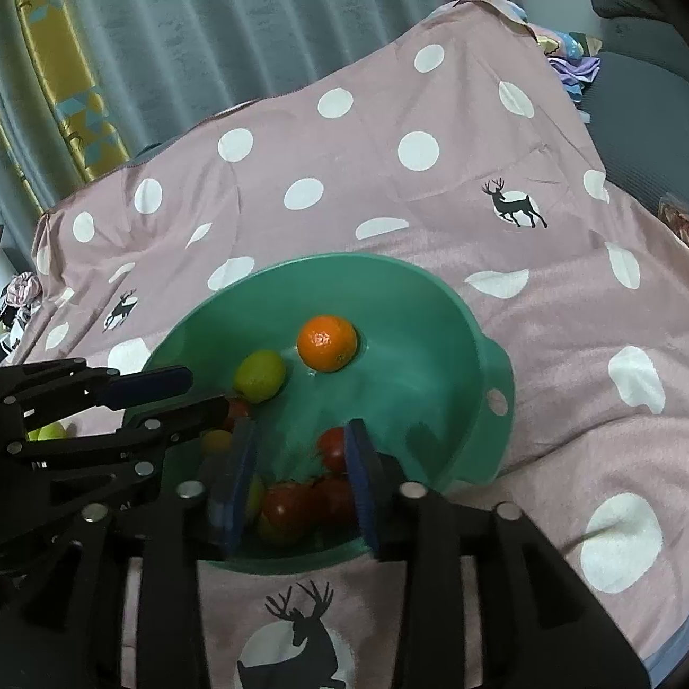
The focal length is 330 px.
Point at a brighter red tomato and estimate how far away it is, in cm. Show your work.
Location: (332, 441)
Opposite edges: (329, 428), (332, 471)
Span in pixels = sqrt((332 - 329)^2 + (471 - 428)^2) = 43 px
Actual span: about 2.5 cm
Distance from the camera = focal length * actual span / span in pixels = 330 * 2.5 / 43 = 19.2 cm
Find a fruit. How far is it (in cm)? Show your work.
Location: (326, 343)
Opposite edges: (297, 343), (357, 343)
Span in pixels = 357 - 297 = 60 px
Actual span: about 4.5 cm
Distance from the camera = focal length * actual span / span in pixels = 330 * 4.5 / 60 = 24.8 cm
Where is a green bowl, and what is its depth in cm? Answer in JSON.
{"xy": [429, 386], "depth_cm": 20.3}
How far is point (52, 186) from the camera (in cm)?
76.8
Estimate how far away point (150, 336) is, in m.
0.322
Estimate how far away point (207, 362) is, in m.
0.244
